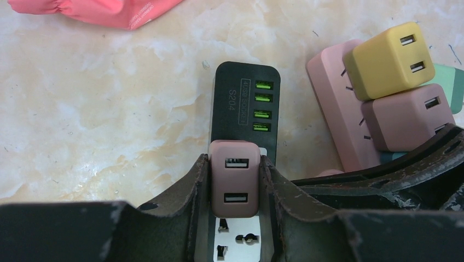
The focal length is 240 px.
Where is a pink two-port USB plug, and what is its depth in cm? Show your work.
Position in the image: (235, 191)
Edge pixels: (234, 140), (234, 218)
Apparent span = 218 - 140 = 78 px
Physical span ≈ 4.1 cm
Distance = focal length · physical span / apparent span = 240 · 4.1 / 78 = 12.6 cm
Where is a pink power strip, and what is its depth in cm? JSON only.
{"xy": [334, 103], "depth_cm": 18.5}
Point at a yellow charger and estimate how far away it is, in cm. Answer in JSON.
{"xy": [391, 57], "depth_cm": 14.3}
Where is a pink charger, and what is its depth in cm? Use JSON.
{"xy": [410, 117], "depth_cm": 14.5}
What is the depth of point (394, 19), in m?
0.22
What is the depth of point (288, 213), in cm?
6.1
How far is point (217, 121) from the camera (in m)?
0.17
